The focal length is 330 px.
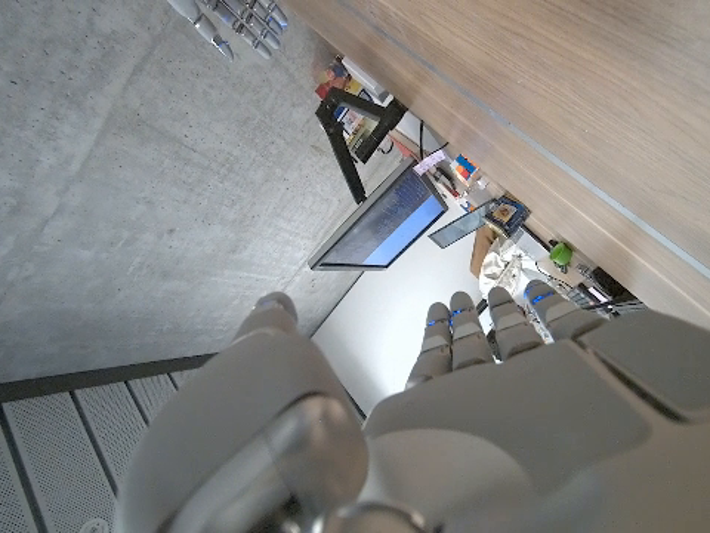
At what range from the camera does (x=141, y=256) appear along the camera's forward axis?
136.3cm

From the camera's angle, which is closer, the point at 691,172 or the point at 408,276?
the point at 691,172

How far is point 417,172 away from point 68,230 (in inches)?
42.94

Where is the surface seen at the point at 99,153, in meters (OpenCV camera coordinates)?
(-0.722, -0.295, 1.061)

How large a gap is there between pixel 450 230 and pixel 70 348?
1.53 metres

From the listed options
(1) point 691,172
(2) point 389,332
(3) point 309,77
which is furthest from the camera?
(2) point 389,332

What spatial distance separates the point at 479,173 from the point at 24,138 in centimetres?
115.5

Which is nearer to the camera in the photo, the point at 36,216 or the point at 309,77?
the point at 36,216

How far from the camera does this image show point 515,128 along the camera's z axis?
0.42 m

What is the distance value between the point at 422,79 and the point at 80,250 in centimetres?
121.9

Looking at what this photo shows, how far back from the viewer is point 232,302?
190.4 cm

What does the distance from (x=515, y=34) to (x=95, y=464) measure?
67.60 inches

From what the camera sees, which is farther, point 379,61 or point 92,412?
point 92,412

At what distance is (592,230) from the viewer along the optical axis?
0.47 metres

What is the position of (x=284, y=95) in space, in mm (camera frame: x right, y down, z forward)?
(-253, -590, 1312)

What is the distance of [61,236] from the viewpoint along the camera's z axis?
1.14m

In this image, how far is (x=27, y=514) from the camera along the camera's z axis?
43.32 inches

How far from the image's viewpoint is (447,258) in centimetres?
243.6

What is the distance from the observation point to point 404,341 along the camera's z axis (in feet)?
8.13

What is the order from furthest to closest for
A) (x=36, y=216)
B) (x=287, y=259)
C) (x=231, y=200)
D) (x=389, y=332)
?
1. (x=389, y=332)
2. (x=287, y=259)
3. (x=231, y=200)
4. (x=36, y=216)

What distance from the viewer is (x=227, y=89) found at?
1.17m

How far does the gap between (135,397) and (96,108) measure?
1.15m

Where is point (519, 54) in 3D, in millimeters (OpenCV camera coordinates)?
(157, -183, 300)
